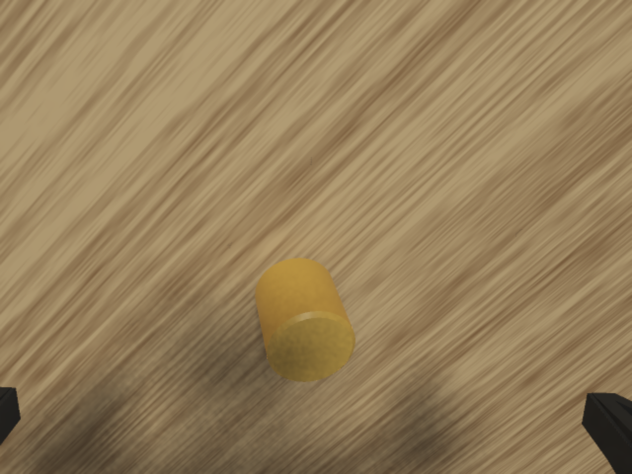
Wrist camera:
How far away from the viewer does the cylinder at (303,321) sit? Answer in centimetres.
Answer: approximately 17.8 cm
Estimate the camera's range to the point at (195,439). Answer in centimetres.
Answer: approximately 24.0 cm
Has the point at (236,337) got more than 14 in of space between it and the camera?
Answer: no
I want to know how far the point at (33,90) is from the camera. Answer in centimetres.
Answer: approximately 16.2 cm
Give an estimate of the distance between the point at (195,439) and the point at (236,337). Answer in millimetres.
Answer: approximately 54 mm
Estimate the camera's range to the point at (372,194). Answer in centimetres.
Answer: approximately 20.0 cm
